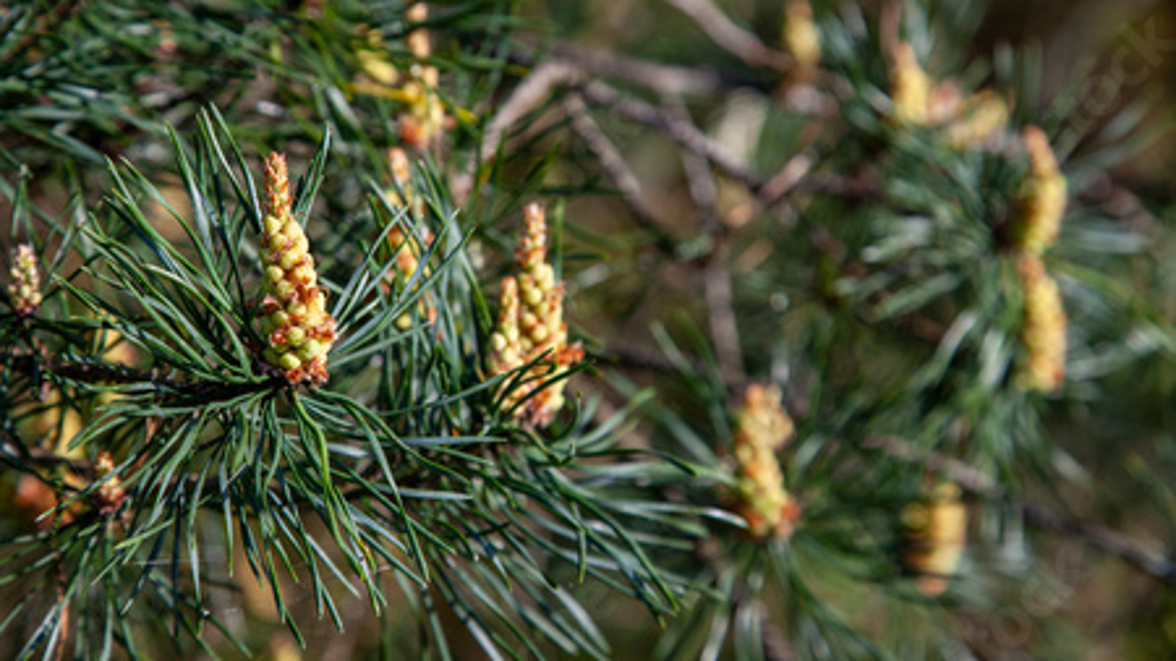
**Question:** How much does the yellow-green pine cone @ x=291, y=288 measure along its longest side?
A) 2.4 centimetres B) 1.5 centimetres C) 3.7 centimetres D) 1.0 centimetres
**Answer:** C) 3.7 centimetres

**Question:** Quick one: depth of the yellow-green pine cone @ x=291, y=288?
A) 26.2 centimetres B) 54.7 centimetres
**Answer:** A) 26.2 centimetres

